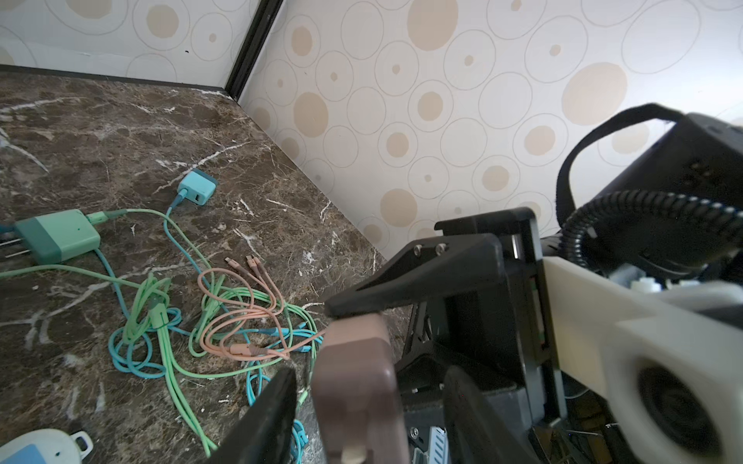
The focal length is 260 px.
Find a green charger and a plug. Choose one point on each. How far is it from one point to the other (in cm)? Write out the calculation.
Green charger: pixel (60, 236), depth ≈ 25.8 cm
Plug: pixel (199, 184), depth ≈ 41.1 cm
Gap in the image plane ≈ 8.4 cm
Depth gap = 41.1 - 25.8 = 15.3 cm
Straight-line distance = √(gap in the image plane² + depth gap²) = √(8.4² + 15.3²) = 17.5 cm
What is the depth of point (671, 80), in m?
0.478
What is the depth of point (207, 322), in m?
0.318
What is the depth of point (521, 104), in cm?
55.6
